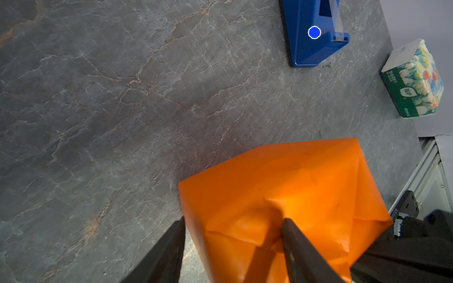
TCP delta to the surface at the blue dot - Right 12.4 centimetres, then up 11.3 centimetres, then forward 20.5 centimetres
